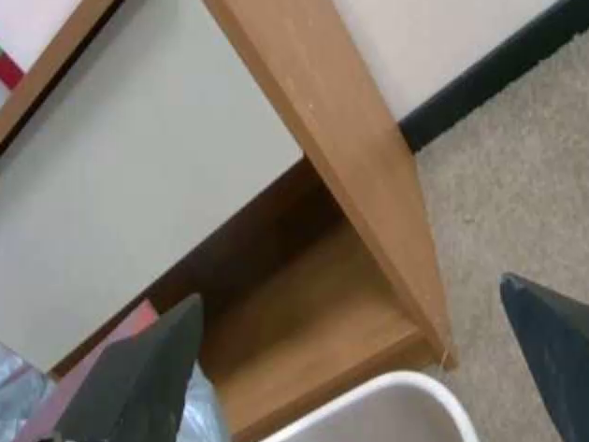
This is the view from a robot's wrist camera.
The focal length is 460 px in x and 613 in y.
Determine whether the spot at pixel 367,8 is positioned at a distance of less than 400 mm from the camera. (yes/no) no
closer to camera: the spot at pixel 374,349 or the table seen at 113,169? the table seen at 113,169
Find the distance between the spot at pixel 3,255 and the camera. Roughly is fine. approx. 438 mm
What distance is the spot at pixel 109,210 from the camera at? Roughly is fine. approx. 415 mm
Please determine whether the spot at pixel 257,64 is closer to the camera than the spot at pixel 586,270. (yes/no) yes
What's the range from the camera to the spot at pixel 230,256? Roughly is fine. approx. 832 mm
